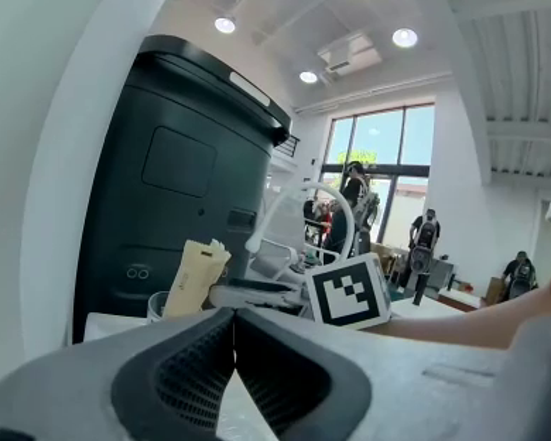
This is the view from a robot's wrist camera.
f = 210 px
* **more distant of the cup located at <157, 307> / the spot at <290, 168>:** the spot at <290, 168>
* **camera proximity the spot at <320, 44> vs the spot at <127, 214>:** the spot at <127, 214>
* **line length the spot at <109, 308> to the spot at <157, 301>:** 8.0 inches
